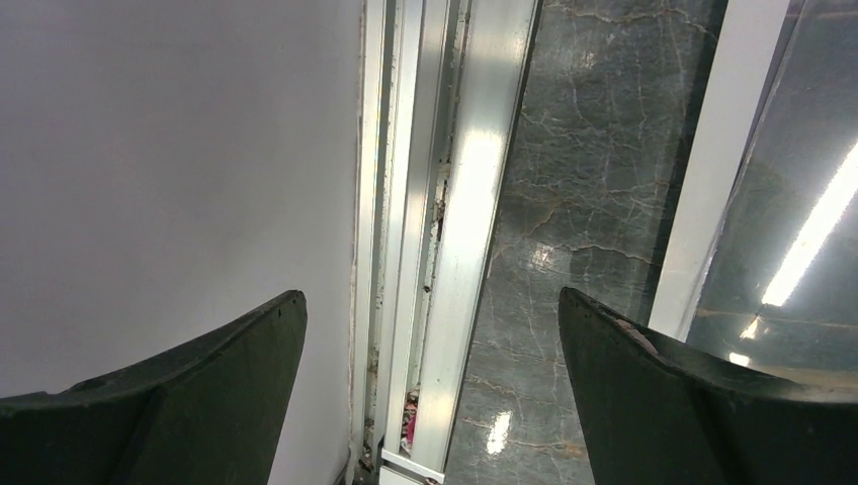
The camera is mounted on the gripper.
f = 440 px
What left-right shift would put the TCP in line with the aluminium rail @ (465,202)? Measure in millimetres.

Centering the tool tip on the aluminium rail @ (465,202) calls for a sideways translation of 14 millimetres right.

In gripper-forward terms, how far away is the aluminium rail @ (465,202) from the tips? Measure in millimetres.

Along the tool axis, the aluminium rail @ (465,202) sits beyond the tool tip by 40 millimetres.

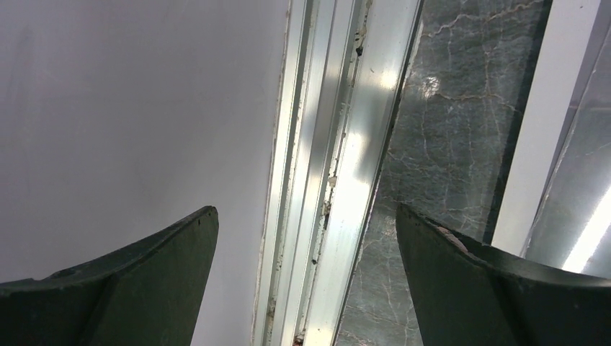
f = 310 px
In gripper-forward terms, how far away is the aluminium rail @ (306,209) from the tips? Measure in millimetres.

Along the tool axis, the aluminium rail @ (306,209) sits beyond the tool tip by 33 millimetres.

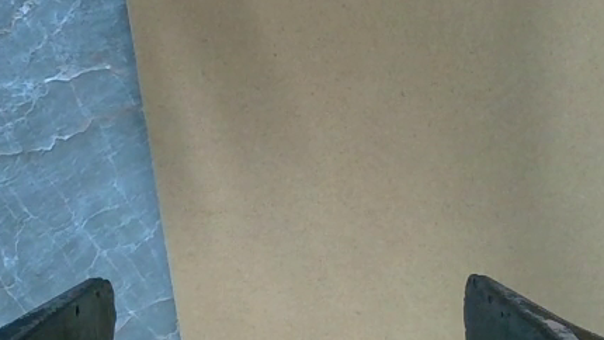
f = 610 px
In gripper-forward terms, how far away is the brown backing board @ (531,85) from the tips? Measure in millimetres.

Along the tool axis, the brown backing board @ (531,85) sits beyond the tool tip by 93 millimetres.

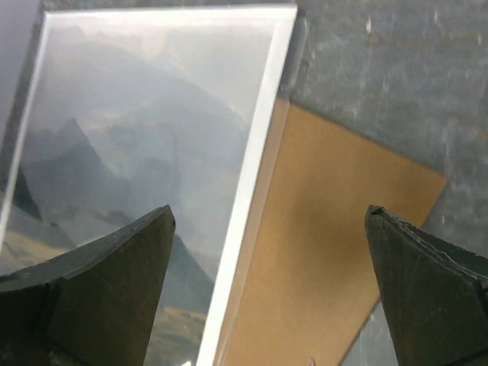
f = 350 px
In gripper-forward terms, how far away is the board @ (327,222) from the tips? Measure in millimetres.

Along the tool axis, the board @ (327,222) sits beyond the tool tip by 14 millimetres.

